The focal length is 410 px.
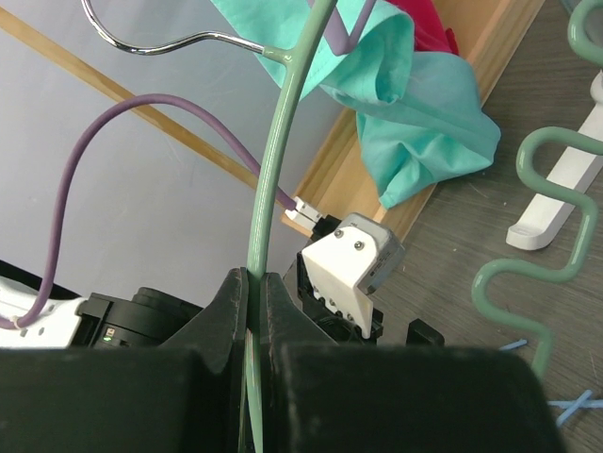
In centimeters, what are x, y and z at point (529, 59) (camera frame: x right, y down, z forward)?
(28.7, -21.0, 54.4)

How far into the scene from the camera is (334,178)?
0.737 metres

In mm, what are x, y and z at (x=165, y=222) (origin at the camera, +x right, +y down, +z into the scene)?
(-230, -7, 668)

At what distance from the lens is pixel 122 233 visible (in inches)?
25.28

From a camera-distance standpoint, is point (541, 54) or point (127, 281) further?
point (127, 281)

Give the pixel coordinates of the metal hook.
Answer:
(197, 37)

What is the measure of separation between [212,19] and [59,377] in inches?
26.57

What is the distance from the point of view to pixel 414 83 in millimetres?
387

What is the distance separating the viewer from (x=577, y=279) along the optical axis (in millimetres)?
386

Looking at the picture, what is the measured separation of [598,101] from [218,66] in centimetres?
48.8

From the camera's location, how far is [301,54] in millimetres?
126

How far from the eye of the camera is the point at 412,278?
1.704 ft

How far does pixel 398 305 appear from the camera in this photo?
517 mm

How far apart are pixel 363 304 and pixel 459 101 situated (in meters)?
0.243

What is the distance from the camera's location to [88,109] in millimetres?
570

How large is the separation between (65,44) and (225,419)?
639mm

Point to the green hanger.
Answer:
(271, 159)

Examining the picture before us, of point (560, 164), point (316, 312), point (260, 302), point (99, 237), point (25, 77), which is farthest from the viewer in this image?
point (99, 237)

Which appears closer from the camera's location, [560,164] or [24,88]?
[560,164]
